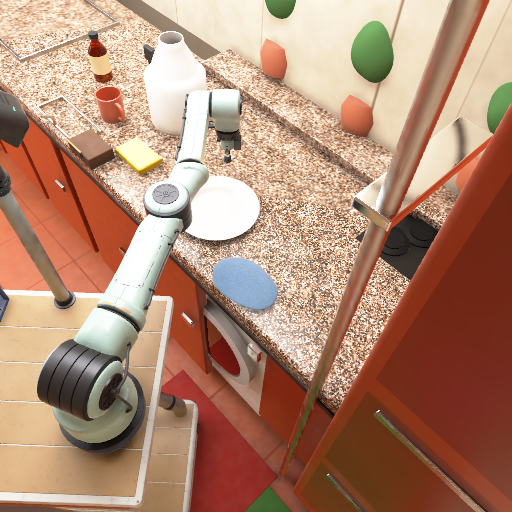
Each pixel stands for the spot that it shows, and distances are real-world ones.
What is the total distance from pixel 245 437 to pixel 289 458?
0.374m

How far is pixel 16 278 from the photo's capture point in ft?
7.635

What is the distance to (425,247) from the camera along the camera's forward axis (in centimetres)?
136.3

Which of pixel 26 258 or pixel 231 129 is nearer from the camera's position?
pixel 231 129

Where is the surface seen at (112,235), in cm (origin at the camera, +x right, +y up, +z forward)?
(-57.0, 8.1, 185.7)

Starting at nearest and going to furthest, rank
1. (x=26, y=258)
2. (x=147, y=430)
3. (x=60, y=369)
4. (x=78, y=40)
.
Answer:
(x=60, y=369) → (x=147, y=430) → (x=78, y=40) → (x=26, y=258)

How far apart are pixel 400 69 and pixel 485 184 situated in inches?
41.37

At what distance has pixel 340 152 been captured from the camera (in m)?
1.540

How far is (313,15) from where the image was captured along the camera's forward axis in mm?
1478

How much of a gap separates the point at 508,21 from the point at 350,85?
52.4cm

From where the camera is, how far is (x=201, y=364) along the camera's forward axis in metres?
1.945

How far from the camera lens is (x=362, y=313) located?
123.3 centimetres

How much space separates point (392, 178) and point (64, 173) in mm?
1673

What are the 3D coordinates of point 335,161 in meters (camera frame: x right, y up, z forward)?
(0.267, 0.318, 1.573)

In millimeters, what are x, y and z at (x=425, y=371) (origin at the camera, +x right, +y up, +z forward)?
(247, -168, 680)

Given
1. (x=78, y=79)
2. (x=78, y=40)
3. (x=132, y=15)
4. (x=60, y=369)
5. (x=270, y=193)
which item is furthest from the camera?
(x=132, y=15)

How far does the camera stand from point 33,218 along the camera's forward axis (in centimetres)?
255.6

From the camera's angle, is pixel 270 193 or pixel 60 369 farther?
pixel 270 193

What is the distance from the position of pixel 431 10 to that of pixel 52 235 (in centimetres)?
207.5

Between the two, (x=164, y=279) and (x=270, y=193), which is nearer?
(x=270, y=193)

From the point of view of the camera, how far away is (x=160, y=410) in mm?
1828

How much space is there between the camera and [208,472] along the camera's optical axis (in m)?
1.832

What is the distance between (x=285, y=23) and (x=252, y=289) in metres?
0.947
